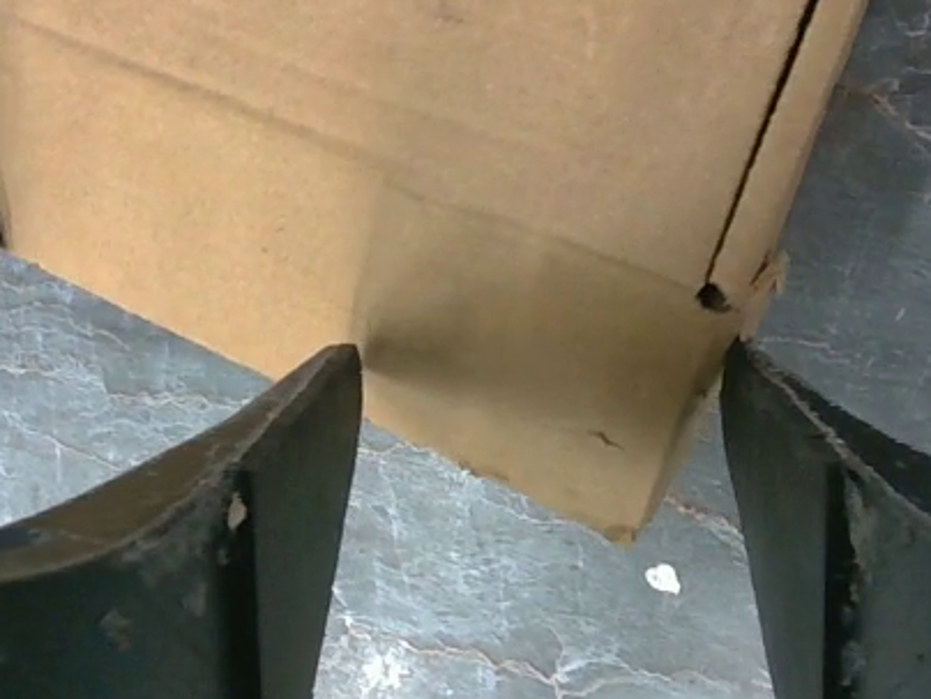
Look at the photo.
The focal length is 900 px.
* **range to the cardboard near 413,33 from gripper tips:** 5.7 cm
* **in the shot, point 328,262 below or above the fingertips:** above
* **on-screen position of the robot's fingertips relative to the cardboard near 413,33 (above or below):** below
